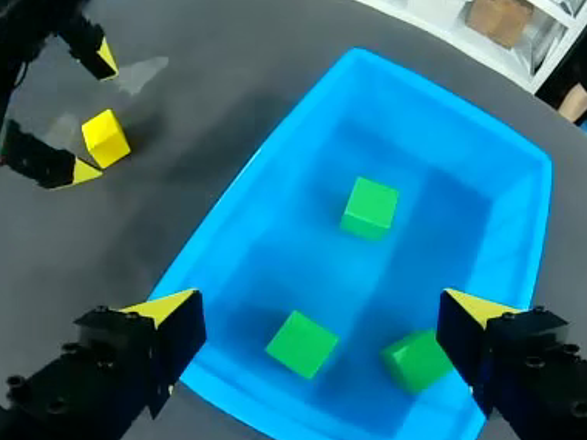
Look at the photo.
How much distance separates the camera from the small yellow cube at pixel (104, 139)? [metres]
~0.22 metres.
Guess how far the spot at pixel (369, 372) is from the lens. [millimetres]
~192 millimetres.
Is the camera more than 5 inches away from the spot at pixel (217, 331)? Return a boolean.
True
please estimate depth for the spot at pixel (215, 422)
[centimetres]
~18 centimetres.
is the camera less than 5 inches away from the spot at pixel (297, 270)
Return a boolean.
False
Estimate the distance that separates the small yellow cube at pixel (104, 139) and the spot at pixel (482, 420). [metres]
~0.30 metres.
